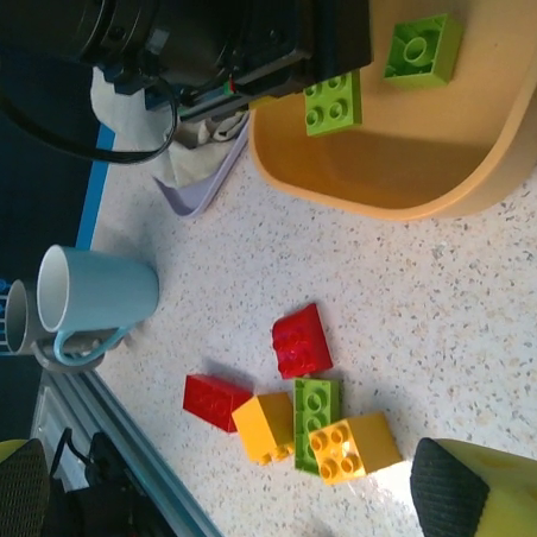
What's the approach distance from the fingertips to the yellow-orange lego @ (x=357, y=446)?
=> ~126 mm
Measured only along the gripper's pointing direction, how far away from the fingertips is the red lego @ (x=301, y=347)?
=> ~200 mm
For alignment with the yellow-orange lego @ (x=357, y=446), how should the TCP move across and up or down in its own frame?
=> right by 73 mm / down by 121 mm
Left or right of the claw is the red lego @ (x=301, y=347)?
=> right
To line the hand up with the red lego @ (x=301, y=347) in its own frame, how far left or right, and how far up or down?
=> right by 51 mm / down by 104 mm
